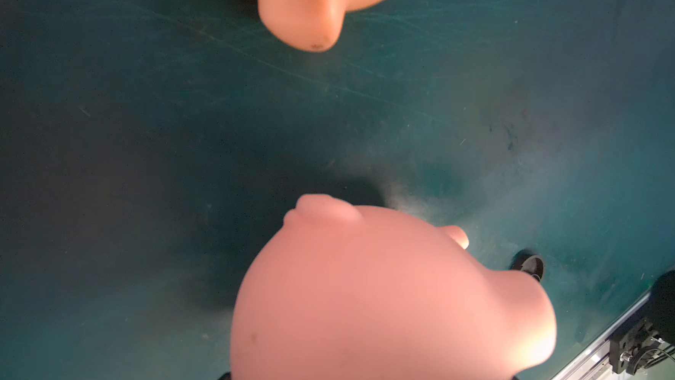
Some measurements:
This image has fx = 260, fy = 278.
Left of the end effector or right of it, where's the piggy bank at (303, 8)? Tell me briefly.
left
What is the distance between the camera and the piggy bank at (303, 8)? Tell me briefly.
About 0.075m.
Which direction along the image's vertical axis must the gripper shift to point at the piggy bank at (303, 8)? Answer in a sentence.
Shift up, then it points at the piggy bank at (303, 8).
